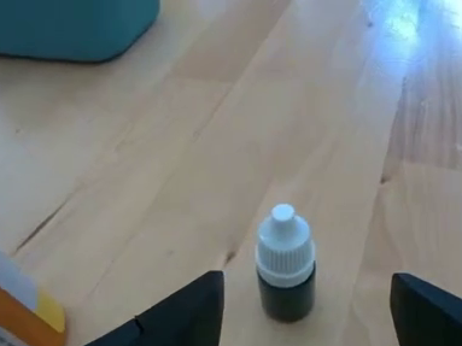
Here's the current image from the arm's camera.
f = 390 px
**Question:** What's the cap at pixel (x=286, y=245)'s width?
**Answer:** Roughly 1.6 cm.

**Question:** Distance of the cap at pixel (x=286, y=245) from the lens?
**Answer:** Roughly 10.7 cm.

